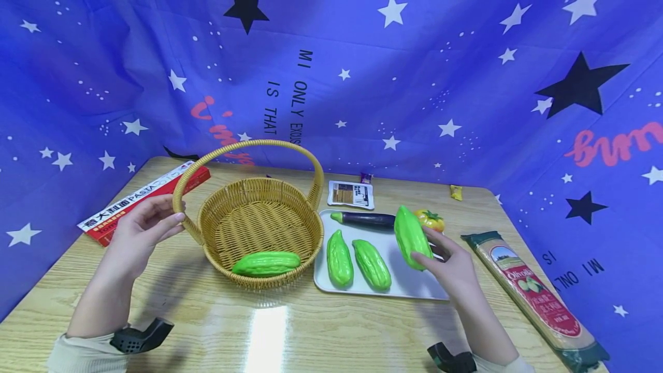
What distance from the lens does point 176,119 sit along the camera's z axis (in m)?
0.62

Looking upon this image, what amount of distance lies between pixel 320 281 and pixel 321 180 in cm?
21.8

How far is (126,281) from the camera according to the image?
0.33 metres

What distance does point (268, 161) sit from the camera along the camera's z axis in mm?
709

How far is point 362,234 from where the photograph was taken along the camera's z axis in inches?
22.99

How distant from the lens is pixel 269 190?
619mm

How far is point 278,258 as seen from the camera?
47.1 centimetres

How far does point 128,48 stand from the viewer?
50.0 cm

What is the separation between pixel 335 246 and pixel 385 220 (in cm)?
14.5

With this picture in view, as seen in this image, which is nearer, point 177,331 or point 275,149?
point 177,331

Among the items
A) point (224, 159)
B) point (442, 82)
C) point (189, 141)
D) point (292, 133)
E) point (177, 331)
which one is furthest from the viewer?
point (224, 159)

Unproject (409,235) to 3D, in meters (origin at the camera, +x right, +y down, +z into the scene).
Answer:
(0.154, 0.094, 0.442)

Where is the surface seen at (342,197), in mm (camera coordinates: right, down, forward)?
(57, 31, 672)

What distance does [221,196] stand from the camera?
0.56 metres

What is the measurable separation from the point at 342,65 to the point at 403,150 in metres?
0.30

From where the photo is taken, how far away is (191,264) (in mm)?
506

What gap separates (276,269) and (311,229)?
0.13 m

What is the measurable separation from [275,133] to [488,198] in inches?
25.49

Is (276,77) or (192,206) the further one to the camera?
(192,206)

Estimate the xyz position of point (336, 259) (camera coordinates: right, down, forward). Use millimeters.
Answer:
(31, 156, 494)

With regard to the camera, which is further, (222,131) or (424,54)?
(222,131)

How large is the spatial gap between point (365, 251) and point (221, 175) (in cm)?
45.5

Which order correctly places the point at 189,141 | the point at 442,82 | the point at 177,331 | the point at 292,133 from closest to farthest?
1. the point at 177,331
2. the point at 442,82
3. the point at 292,133
4. the point at 189,141
